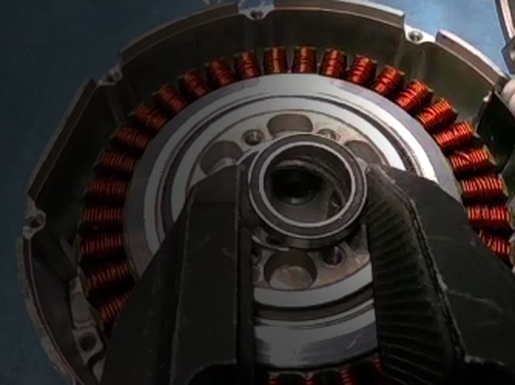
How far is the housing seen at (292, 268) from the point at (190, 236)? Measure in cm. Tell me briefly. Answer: It's about 2.7 cm.
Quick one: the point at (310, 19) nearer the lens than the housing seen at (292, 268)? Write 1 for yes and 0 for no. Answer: 0
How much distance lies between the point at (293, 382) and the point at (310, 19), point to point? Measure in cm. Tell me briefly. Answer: They're about 7.6 cm apart.
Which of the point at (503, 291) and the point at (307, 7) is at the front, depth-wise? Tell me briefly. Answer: Looks like the point at (503, 291).
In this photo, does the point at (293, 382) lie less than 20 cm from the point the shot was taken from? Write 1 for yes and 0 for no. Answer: 1
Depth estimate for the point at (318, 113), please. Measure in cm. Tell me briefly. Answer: Maybe 12.0 cm.
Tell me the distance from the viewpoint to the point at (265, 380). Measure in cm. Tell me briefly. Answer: Close to 9.4 cm.
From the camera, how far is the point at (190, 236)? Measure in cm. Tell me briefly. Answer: Maybe 7.9 cm.
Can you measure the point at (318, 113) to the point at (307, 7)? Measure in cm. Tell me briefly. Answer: Close to 2.7 cm.
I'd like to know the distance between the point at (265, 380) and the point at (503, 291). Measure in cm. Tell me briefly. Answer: Around 4.0 cm, point to point.
